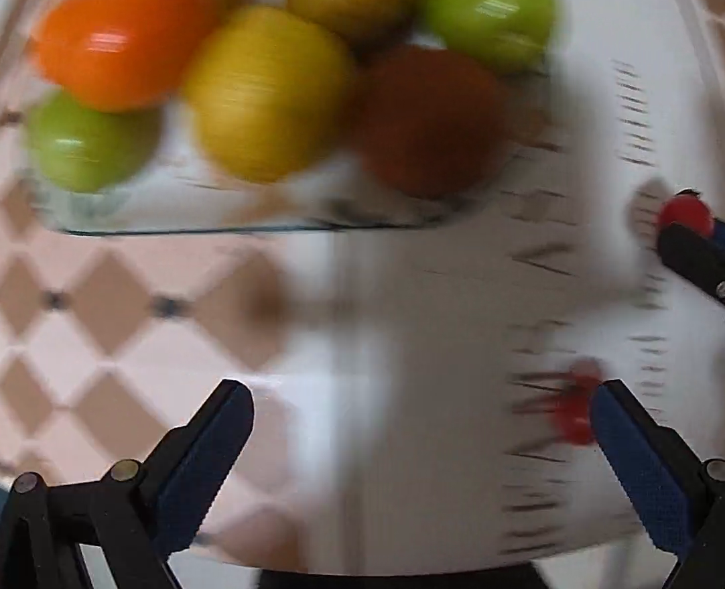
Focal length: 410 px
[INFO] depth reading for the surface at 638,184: 17.9 cm.
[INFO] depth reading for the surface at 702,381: 17.6 cm.
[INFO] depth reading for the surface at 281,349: 18.5 cm.
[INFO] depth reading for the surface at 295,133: 13.2 cm.
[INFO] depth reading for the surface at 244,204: 17.5 cm.
